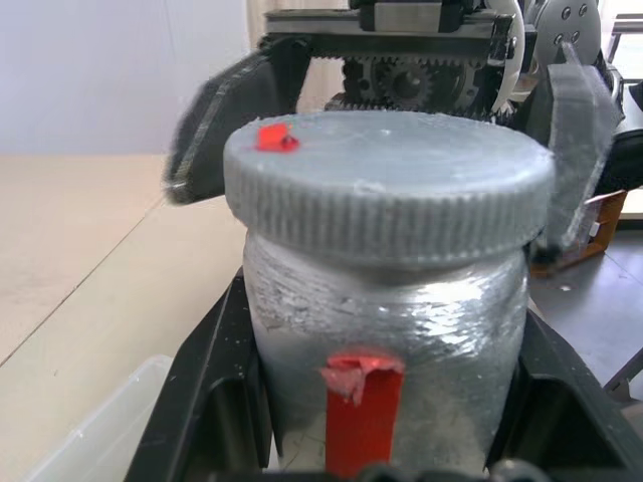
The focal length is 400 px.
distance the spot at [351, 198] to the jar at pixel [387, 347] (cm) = 2.1
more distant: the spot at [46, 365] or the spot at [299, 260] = spot at [46, 365]
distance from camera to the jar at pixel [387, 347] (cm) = 5.5
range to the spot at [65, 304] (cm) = 34.1
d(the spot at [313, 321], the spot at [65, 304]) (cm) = 36.3
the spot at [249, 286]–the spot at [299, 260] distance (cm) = 1.1
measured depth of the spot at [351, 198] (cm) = 5.3
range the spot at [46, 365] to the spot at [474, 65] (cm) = 32.7
